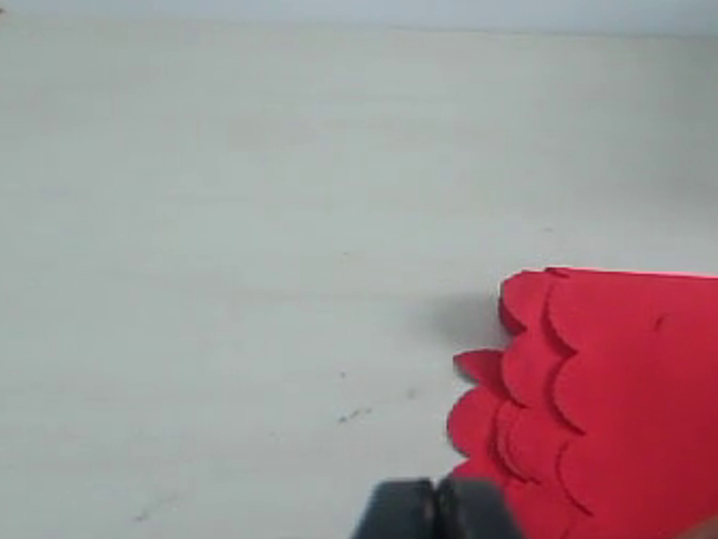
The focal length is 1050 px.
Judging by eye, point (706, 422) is 361 millimetres from the camera.
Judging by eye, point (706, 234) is 461 millimetres from the camera.
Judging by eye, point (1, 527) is 334 millimetres from the camera.
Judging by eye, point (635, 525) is 324 millimetres from the camera.
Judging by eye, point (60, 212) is 477 millimetres from the camera.
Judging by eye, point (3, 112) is 551 millimetres from the camera.
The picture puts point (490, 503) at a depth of 108 millimetres.
